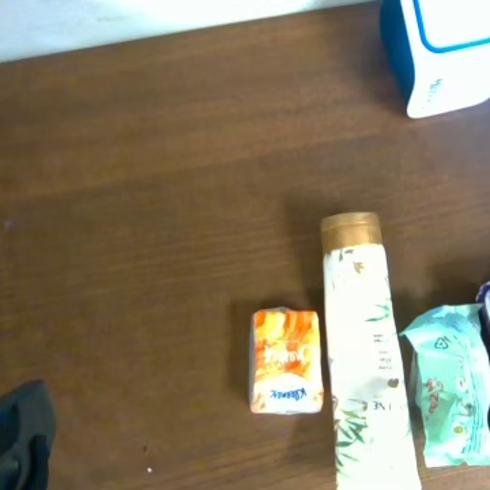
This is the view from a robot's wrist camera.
- In image terms, which way, right or left, should the gripper shift to go from the teal packet seen at column 451, row 383 over to the small orange packet seen at column 287, row 389?
= left
- Suppose the teal packet seen at column 451, row 383 stays put and the small orange packet seen at column 287, row 389 is blown toward it. Would the small orange packet seen at column 287, row 389 drift to the right in the photo?
= yes
